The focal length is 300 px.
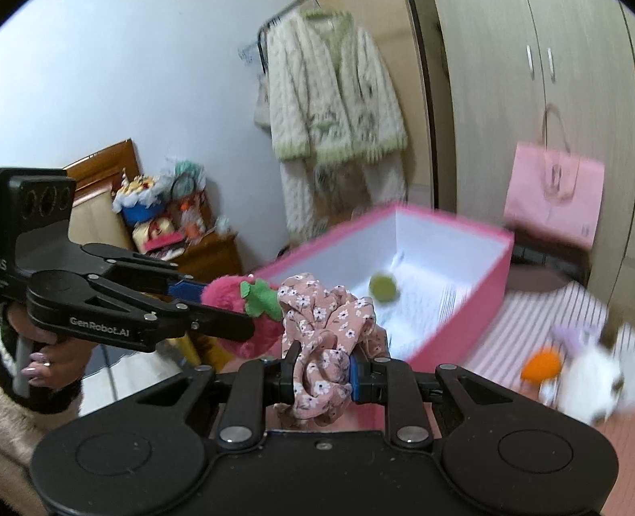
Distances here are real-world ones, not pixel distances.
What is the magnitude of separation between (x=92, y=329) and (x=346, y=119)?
1113 mm

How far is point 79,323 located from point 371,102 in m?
1.240

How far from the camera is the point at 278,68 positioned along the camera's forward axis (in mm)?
910

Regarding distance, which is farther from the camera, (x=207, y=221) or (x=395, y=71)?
(x=207, y=221)

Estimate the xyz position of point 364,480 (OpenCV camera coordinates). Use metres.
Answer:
(0.008, 0.037, 0.040)

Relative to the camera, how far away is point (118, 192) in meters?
1.076

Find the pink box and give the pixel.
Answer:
(452, 314)

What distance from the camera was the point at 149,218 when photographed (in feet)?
3.838

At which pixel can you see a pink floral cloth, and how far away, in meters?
(327, 330), 0.127 meters

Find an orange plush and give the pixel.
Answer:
(543, 364)

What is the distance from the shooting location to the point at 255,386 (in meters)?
0.080

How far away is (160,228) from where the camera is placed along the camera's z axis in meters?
1.207

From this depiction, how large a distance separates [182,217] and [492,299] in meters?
1.186

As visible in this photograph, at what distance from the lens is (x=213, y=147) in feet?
4.661

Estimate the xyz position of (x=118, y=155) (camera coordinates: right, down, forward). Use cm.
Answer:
(-93.1, -49.9, 112.1)

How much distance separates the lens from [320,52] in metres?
0.926

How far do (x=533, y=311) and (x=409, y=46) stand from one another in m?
1.157

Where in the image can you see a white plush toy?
(589, 386)

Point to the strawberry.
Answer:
(225, 292)

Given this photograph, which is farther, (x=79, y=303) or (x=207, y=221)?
(x=207, y=221)

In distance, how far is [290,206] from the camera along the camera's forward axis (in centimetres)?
117.6
